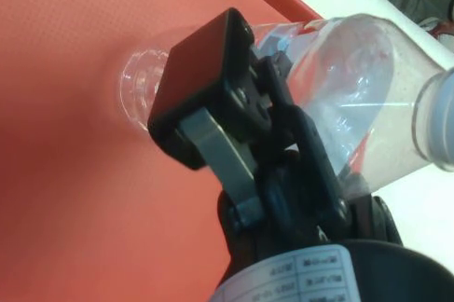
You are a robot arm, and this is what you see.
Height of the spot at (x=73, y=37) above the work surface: 0.0 cm
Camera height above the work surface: 32.6 cm
